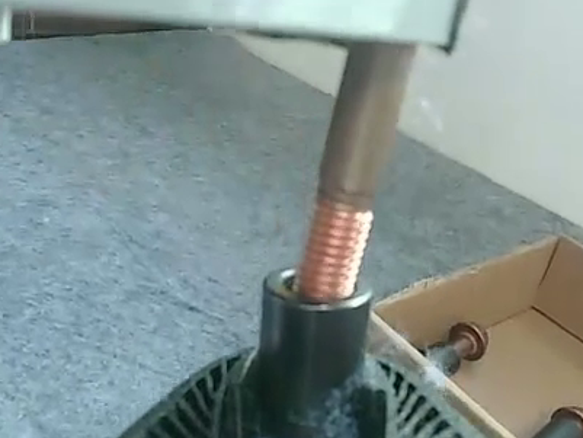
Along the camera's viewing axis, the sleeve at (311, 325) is 105 millimeters out.
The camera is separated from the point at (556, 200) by 499 millimeters.
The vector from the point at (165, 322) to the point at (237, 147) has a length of 220 millimeters.
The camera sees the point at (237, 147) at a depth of 521 millimeters.
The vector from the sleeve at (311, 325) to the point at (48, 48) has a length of 622 millimeters.
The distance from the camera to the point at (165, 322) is 331 millimeters.
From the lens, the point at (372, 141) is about 102 millimeters away.
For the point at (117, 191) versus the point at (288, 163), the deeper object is the point at (288, 163).
